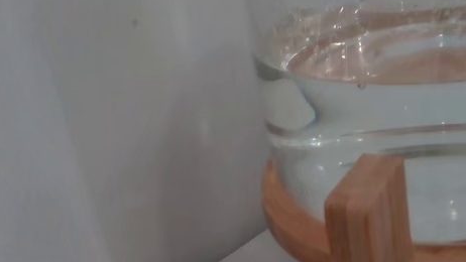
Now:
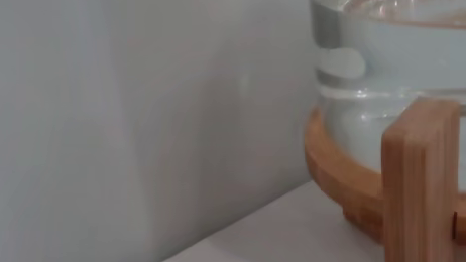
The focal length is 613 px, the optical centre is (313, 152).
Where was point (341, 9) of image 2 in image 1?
[284, 67]
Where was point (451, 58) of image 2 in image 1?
[391, 114]
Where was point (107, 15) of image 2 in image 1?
[54, 78]
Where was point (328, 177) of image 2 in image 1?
[284, 234]
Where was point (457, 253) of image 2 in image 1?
out of view
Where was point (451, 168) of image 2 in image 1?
[401, 224]
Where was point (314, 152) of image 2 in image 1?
[270, 207]
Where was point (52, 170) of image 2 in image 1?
[9, 239]
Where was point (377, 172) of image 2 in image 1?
hidden
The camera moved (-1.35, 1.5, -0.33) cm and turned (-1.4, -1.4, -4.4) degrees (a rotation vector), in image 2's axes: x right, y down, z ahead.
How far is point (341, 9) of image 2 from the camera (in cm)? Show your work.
In image 1: (284, 67)
Lens distortion: small
Without the rotation = (284, 67) rotated by (1.4, 1.4, 4.4) degrees = (306, 50)
Disparity in y = 50 - 9 = 41 px
Pixels from centre = 50 - 152 = -102 px
Depth = (focal length * move down - pixels from centre * move ahead) / disparity = (613 * 1.5 - (-102) * (-0.33)) / 41 = (919.5 - 33.66) / 41 = 885.84 / 41 = 21.6 cm
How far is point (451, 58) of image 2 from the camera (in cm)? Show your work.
In image 1: (391, 114)
Lens distortion: small
Without the rotation = (391, 114) rotated by (1.4, 1.4, 4.4) degrees = (410, 106)
Disparity in y = 106 - 58 = 48 px
Pixels from centre = 106 - 152 = -46 px
Depth = (focal length * move down - pixels from centre * move ahead) / disparity = (613 * 1.5 - (-46) * (-0.33)) / 48 = (919.5 - 15.18) / 48 = 904.32 / 48 = 18.8 cm
